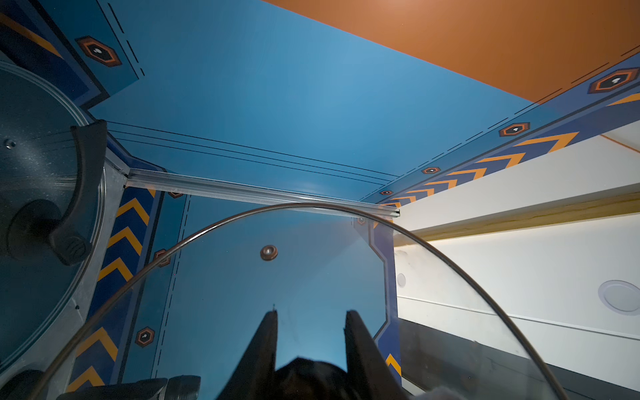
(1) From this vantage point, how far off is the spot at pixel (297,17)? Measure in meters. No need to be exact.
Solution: Roughly 0.25 meters.
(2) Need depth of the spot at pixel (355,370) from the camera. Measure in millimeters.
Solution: 81 millimeters or so.
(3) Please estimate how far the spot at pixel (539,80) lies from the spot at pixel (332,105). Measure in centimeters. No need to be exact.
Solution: Roughly 30 centimeters.
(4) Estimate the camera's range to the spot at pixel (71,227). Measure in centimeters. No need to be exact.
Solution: About 24 centimeters.
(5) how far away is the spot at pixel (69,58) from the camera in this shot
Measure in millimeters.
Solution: Around 316 millimeters.
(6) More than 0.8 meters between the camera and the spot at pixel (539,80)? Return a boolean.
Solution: false
